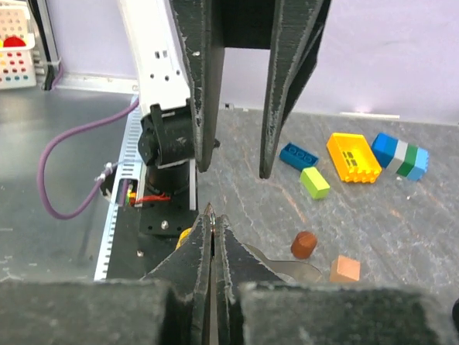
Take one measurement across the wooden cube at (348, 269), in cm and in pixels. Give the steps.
Physical size ≈ 3.6 cm
Opposite edges: (331, 268), (359, 270)
Size in pixels = √((359 - 331)² + (270 - 268)²) = 28 px
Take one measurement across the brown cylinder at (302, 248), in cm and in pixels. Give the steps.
Physical size ≈ 3.9 cm
Opposite edges: (298, 257), (310, 232)
Size in pixels = √((310 - 298)² + (257 - 232)²) = 28 px
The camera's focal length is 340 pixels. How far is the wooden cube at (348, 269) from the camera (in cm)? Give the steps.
Distance from the camera = focal length × physical size / size in pixels = 340 × 3.6 / 28 = 43.7 cm
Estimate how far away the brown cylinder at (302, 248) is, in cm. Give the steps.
Distance from the camera = focal length × physical size / size in pixels = 340 × 3.9 / 28 = 47.4 cm
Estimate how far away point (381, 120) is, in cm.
75.7
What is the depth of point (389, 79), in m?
0.764
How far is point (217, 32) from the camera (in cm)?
15.8
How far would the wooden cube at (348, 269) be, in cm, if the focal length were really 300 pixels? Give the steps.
Distance from the camera = focal length × physical size / size in pixels = 300 × 3.6 / 28 = 38.6 cm
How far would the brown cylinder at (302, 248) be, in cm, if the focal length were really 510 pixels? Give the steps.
Distance from the camera = focal length × physical size / size in pixels = 510 × 3.9 / 28 = 71.0 cm
